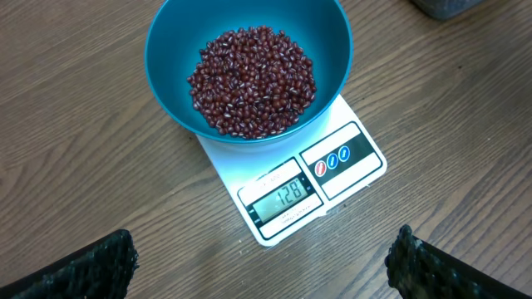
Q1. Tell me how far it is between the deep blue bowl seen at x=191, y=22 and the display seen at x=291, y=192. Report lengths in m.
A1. 0.190 metres

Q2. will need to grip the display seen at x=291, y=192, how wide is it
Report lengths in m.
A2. 0.021 metres

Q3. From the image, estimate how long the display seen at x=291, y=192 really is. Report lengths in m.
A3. 0.053 metres

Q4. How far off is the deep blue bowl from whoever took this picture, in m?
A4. 0.257 metres

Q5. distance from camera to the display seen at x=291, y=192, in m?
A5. 0.265 metres

